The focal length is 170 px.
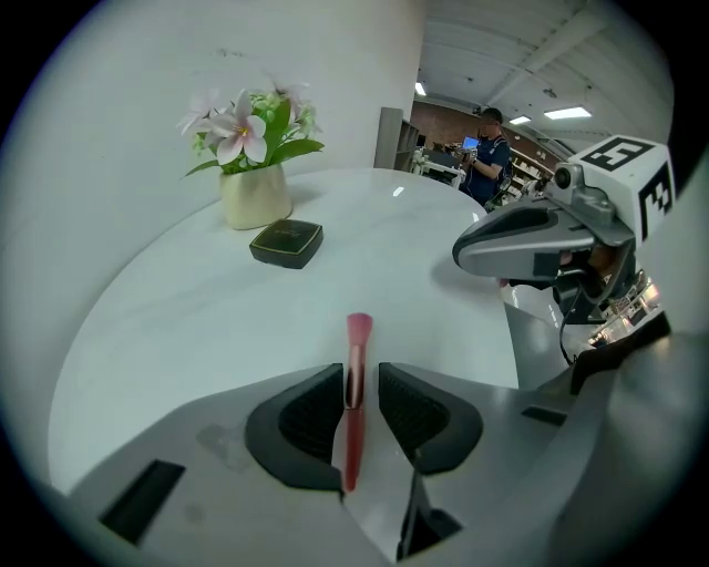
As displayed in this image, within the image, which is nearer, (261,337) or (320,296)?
(261,337)

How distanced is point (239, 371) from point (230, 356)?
0.048 feet

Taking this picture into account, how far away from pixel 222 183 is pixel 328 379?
249mm

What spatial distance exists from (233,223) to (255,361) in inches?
7.62

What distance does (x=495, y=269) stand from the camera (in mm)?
100

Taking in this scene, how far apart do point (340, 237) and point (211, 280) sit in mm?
156

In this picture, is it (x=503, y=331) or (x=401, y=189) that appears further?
(x=401, y=189)

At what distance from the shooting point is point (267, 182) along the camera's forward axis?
177 mm

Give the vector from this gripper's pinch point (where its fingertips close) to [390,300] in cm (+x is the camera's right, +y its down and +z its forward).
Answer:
(2.3, -3.8, 3.7)

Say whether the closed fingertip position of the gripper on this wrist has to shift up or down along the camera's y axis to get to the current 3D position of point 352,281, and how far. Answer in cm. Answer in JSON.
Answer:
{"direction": "up", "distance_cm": 5.5}

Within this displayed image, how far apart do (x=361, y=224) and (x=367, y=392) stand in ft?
0.676

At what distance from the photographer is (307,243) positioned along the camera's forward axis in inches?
6.41

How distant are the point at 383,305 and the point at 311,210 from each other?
19.7 cm

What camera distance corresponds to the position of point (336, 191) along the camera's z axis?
12.60 inches

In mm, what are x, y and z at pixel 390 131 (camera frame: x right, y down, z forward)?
(210, -930, 804)

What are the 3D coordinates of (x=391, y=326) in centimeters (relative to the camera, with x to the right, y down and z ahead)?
(2.8, 3.5, 13.0)

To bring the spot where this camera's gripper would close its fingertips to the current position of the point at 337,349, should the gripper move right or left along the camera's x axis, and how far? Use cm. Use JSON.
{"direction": "left", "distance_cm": 2.1}

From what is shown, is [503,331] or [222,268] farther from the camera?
[222,268]

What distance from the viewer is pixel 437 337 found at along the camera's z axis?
0.413ft

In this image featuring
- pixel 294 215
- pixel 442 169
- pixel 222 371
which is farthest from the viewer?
pixel 442 169

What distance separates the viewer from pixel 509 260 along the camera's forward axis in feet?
0.296

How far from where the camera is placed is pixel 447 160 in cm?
272.1

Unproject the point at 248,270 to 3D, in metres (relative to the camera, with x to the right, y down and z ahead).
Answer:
(-0.111, -0.013, 0.157)

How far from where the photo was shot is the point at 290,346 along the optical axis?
0.370 ft

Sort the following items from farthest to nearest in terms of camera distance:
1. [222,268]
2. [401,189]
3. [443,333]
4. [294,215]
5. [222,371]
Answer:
[401,189], [294,215], [222,268], [443,333], [222,371]

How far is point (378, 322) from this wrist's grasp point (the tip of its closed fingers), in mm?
32

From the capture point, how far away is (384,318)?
0.135 metres
